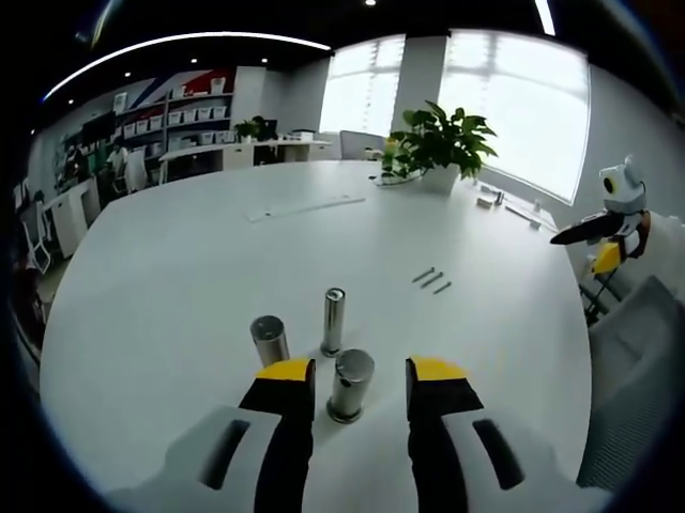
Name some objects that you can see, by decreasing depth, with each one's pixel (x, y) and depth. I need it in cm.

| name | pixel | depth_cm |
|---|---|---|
| white storage bin | [207, 138] | 339.0 |
| white storage bin | [203, 113] | 306.1 |
| green potted plant | [245, 129] | 245.9 |
| gray chair | [353, 144] | 156.4 |
| green potted plant | [439, 146] | 71.0 |
| metal cylinder | [334, 305] | 14.8 |
| metal cylinder | [268, 332] | 11.2 |
| metal cylinder | [353, 368] | 10.3 |

